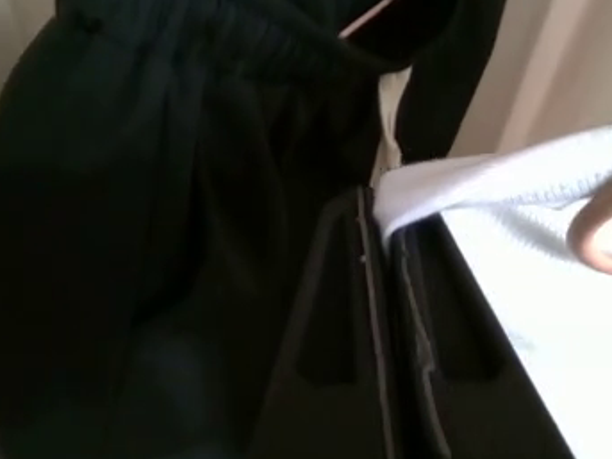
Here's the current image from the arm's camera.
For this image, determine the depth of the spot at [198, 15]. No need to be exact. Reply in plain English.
Its depth is about 22 cm.

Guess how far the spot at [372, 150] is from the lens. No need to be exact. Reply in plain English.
38 cm or so.

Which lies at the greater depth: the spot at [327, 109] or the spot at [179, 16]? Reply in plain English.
The spot at [327, 109], it's more distant.

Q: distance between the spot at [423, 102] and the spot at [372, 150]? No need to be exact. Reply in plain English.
Around 5 cm.

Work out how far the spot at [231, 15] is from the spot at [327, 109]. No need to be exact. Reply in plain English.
It's about 11 cm.

